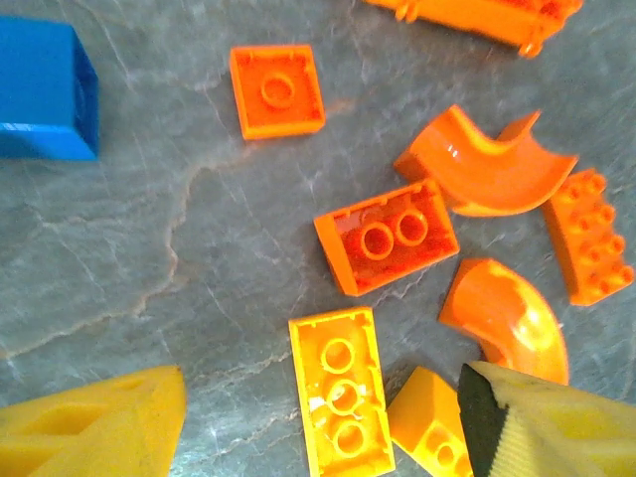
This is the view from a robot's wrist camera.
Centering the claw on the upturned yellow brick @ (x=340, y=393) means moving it 9 millimeters right and 46 millimeters down.
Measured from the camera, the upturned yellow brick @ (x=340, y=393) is 150 millimeters away.
